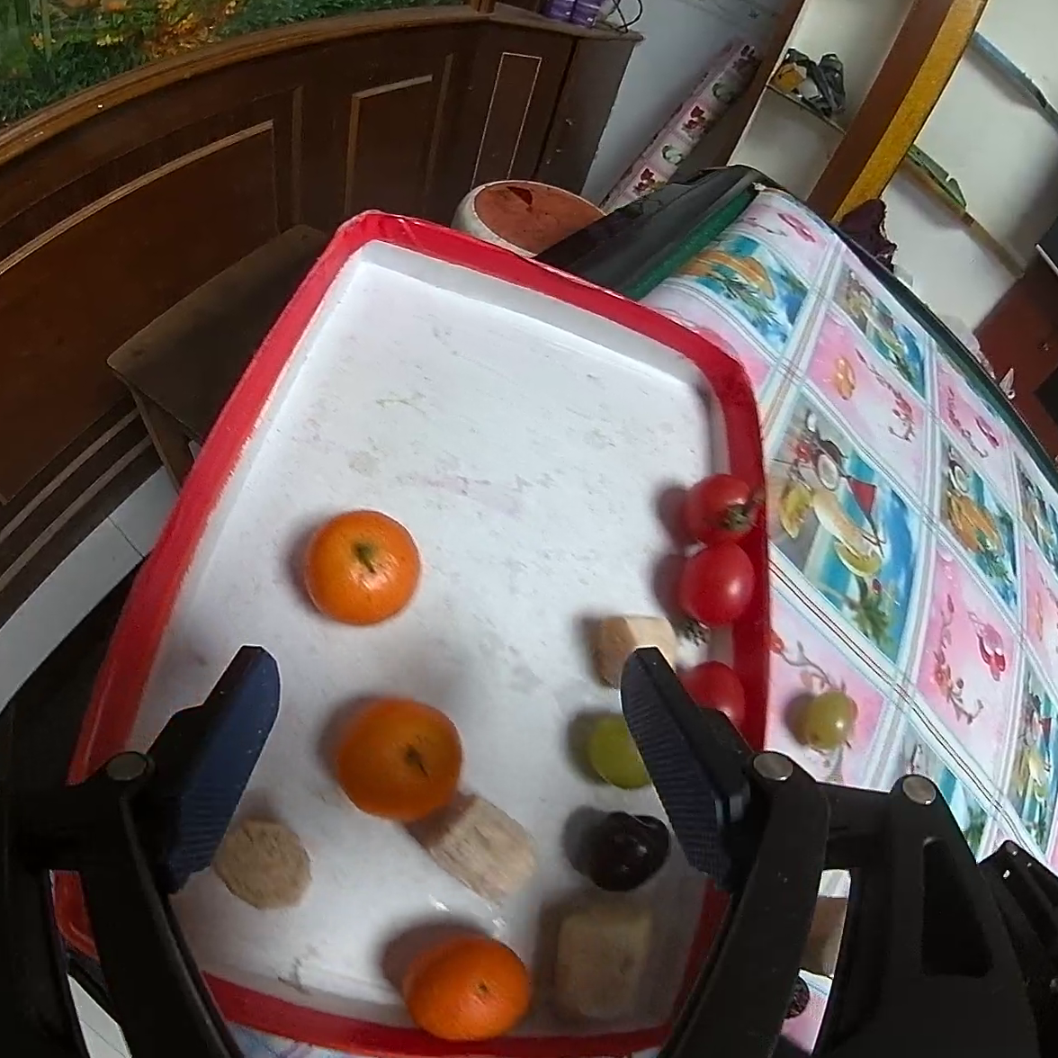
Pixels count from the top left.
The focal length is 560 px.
After a quarter turn to the left, which edge would the orange at x=363, y=565 be closer to, the bottom or top?

Bottom.

Which horizontal direction in the image must a gripper holding the orange at x=363, y=565 go to deliver it to the green grape at x=614, y=756, left or right?

Right.

In top-left-origin pixel coordinates, is the y of the orange at x=363, y=565 minus the y of the green grape at x=614, y=756 negative or positive?

Negative.

